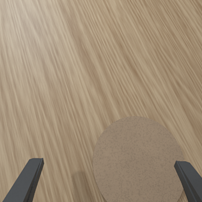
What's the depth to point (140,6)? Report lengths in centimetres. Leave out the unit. 22.7
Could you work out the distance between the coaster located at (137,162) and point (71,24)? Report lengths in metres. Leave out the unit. 0.166
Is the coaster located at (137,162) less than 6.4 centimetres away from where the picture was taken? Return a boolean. false
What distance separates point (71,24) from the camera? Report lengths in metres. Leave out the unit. 0.198
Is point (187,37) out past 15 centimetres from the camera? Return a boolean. true
